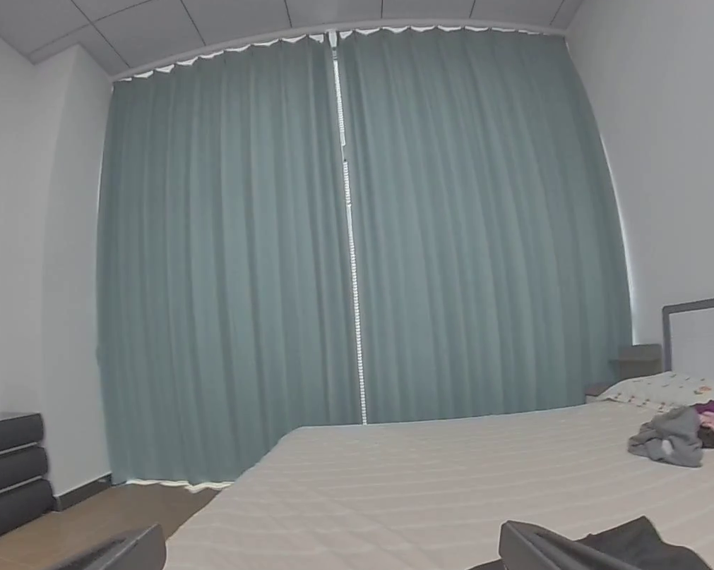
From the camera's viewpoint, the closer of pixel column 364, row 502 and pixel column 273, row 277 is pixel column 364, row 502.
From the camera's viewpoint, the closer of pixel column 587, row 136 and pixel column 607, row 540 is pixel column 607, row 540.
From the camera's viewpoint, the closer of pixel column 166, row 392 and pixel column 229, row 119 is pixel column 166, row 392.
